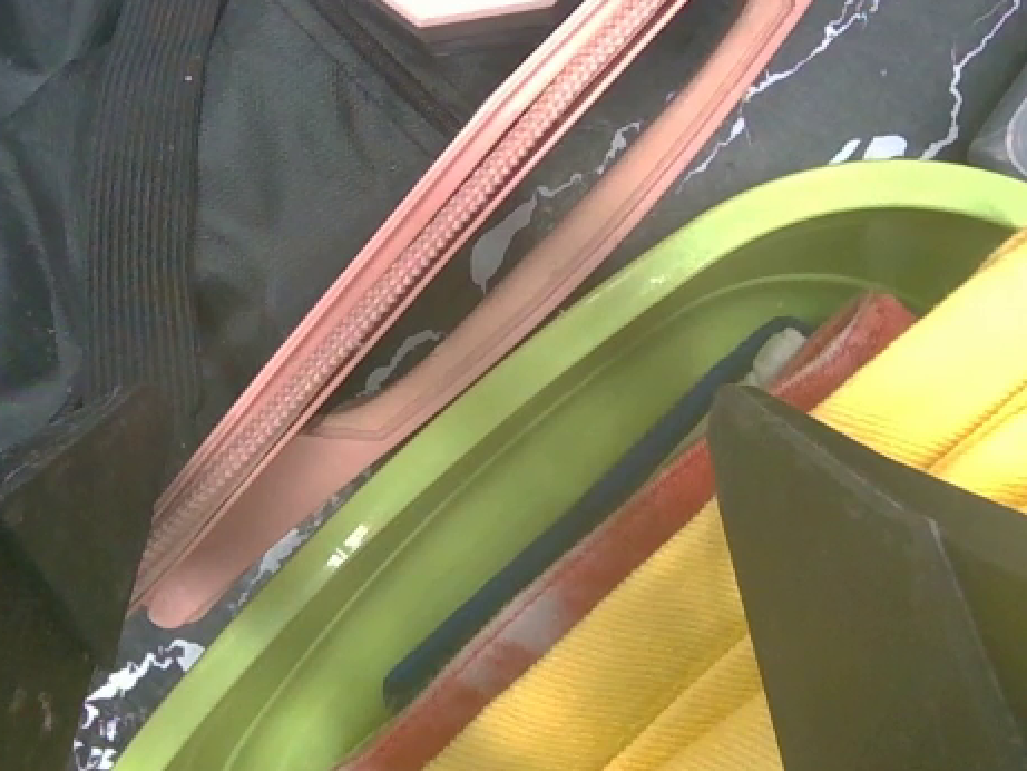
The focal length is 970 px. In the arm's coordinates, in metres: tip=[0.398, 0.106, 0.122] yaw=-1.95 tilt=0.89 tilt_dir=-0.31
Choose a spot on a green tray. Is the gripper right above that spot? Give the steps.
Green tray: pixel (889, 226)
Spot straight below the gripper: (453, 384)
Offset right in the image ≈ 0.084 m
Offset up in the image ≈ 0.030 m
Image right, in the arm's axes = (cos(yaw), sin(yaw)) = (cos(-1.95), sin(-1.95)) = (-0.370, -0.929)
Image up, in the arm's axes = (-sin(yaw), cos(yaw)) = (0.929, -0.370)
Move = offset right * image right + offset up * image up = 0.084 * (-0.370, -0.929) + 0.030 * (0.929, -0.370) = (-0.003, -0.089) m
Target = tip + move = (0.398, 0.106) + (-0.003, -0.089) = (0.395, 0.017) m
Length of the move = sqrt((-0.003)^2 + (-0.089)^2) = 0.089 m
Lined up (within 0.02 m)? 0.089 >= 0.02, so no
